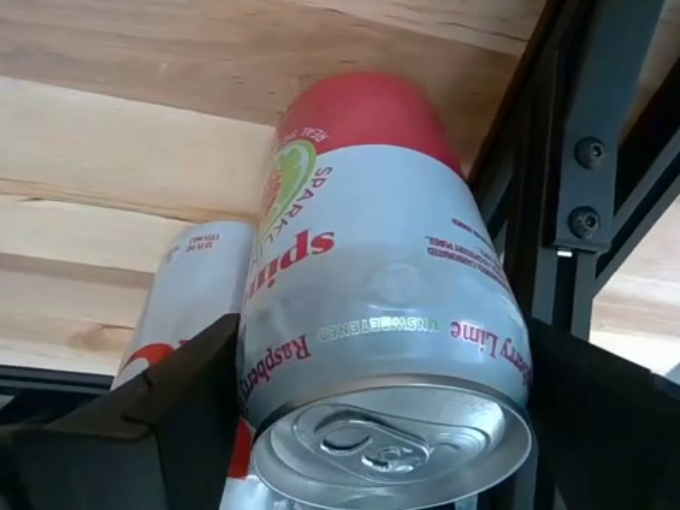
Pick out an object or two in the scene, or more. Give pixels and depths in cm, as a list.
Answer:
- white-and-red can (383, 255): 8.6 cm

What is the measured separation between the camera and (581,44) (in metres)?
0.120

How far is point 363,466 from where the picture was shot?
0.093 m

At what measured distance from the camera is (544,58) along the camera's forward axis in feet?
0.453

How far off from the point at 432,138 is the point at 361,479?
87 mm

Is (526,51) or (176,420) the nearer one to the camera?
(176,420)

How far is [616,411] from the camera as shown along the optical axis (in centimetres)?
7.0

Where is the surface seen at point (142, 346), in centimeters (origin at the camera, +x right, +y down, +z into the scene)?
(-6.5, 3.0, 15.0)

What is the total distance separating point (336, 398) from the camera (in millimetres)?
75

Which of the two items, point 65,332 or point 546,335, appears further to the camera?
point 65,332

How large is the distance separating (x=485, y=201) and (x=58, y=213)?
17.8 cm

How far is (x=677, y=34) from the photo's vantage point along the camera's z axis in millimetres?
148

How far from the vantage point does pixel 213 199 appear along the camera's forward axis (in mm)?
192

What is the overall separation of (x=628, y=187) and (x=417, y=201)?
0.407ft

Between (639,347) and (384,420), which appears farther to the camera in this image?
(639,347)

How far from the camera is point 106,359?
264mm

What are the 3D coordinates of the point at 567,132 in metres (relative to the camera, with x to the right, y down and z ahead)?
(0.062, -0.033, 0.122)

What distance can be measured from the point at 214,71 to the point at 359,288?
112 millimetres
